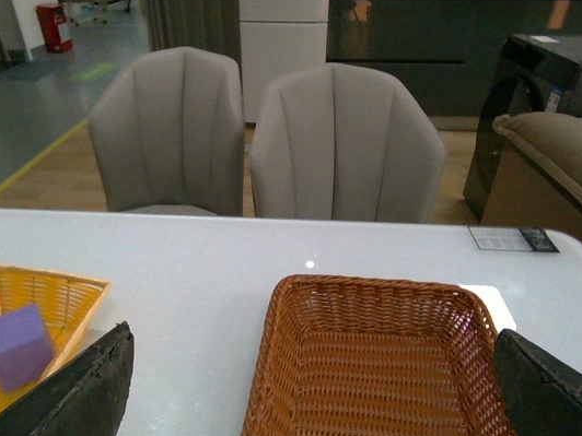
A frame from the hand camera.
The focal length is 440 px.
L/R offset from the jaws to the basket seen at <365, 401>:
right 8.8 centimeters
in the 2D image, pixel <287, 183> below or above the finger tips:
above
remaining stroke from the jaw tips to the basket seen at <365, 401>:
25.2 centimeters
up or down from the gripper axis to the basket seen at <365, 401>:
down
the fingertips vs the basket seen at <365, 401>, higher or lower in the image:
higher
